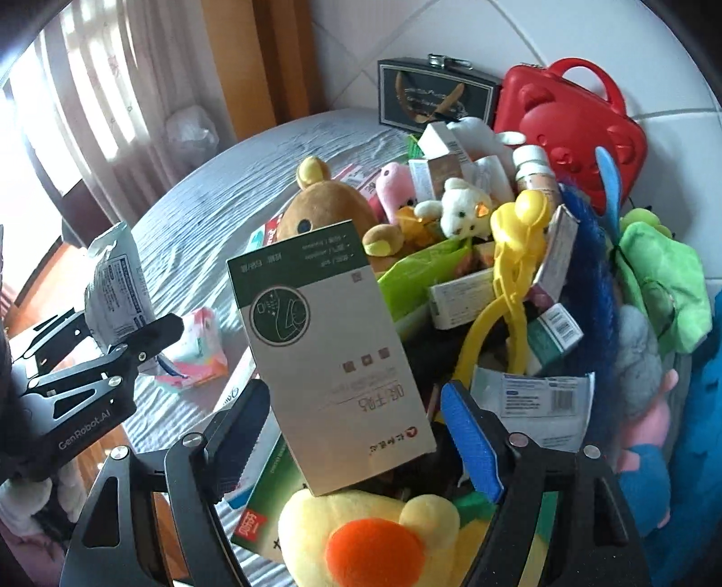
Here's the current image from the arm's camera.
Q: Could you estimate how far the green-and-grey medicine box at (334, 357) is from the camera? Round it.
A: The green-and-grey medicine box at (334, 357) sits about 0.13 metres away.
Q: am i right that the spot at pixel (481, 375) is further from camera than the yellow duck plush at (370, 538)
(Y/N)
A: Y
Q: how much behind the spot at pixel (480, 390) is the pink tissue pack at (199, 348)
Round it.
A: The gap is 0.09 metres.
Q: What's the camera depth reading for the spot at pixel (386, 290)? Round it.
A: Approximately 0.18 metres.
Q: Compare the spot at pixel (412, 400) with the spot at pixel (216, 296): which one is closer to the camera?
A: That's the spot at pixel (412, 400).
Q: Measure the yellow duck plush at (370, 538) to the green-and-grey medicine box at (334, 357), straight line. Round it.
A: That's roughly 0.08 metres.
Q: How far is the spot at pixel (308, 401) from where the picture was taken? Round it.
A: It's 0.13 metres away.
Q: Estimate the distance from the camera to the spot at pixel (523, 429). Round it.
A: 0.13 metres or so.
